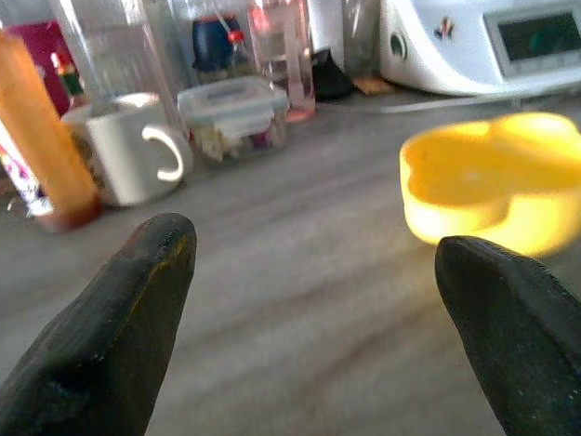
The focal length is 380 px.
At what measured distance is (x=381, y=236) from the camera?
24.8cm

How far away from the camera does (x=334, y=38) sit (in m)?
0.57

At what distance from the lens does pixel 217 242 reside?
0.896 ft

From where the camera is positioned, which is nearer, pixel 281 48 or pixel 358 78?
pixel 281 48

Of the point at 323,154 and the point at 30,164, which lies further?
the point at 323,154

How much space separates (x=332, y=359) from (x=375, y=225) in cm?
11.2

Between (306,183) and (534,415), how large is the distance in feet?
0.92

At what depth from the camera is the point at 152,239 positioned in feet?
0.27

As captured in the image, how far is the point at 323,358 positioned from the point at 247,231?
12.7 centimetres

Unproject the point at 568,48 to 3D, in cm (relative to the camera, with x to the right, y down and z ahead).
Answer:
(31.7, -19.3, 42.5)

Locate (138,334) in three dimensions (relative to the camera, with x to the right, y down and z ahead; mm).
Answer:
(-26, 20, 65)

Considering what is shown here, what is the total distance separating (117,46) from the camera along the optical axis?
15.21 inches

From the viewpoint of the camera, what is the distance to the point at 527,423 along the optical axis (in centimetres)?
6.7

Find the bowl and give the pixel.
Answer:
(490, 180)

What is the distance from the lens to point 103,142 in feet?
1.01

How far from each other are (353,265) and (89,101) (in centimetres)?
33.8

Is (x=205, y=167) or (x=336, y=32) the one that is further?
(x=336, y=32)

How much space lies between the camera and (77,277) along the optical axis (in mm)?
263
